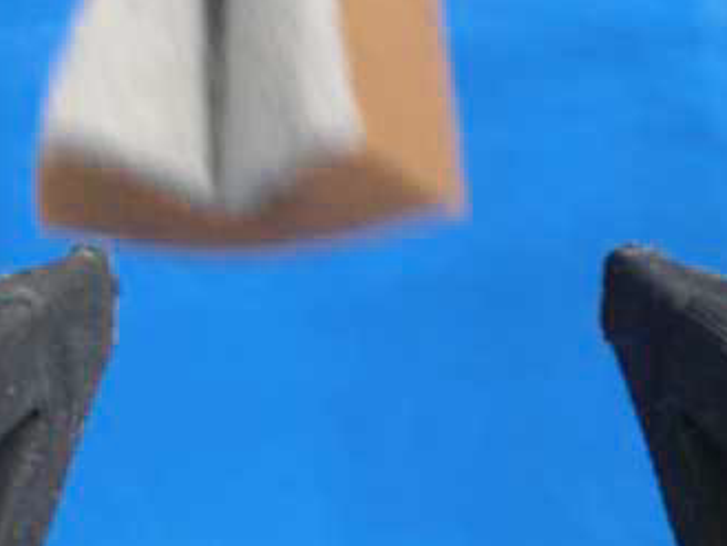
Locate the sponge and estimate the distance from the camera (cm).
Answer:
(239,40), 16.3 cm

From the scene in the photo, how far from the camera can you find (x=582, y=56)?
35.2 centimetres

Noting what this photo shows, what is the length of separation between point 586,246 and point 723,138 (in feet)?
0.14

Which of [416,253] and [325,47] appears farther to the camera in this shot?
[416,253]

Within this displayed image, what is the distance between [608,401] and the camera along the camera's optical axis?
12.77 inches

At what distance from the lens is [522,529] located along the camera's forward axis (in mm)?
317

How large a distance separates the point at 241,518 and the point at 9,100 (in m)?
0.13

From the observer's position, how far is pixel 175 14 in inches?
6.44

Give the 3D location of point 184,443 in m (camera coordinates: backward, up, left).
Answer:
(-0.331, -0.040, 0.042)

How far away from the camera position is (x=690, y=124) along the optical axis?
0.34 metres

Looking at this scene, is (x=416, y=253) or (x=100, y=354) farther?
(x=416, y=253)

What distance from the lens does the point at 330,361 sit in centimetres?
33.4

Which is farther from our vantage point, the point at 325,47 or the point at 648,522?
the point at 648,522

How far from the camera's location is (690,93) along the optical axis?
0.35 meters

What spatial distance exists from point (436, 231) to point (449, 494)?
6.4cm

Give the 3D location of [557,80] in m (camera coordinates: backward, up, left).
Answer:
(-0.350, 0.048, -0.048)

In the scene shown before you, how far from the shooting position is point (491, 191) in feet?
1.13

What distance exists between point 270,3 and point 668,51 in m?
0.21
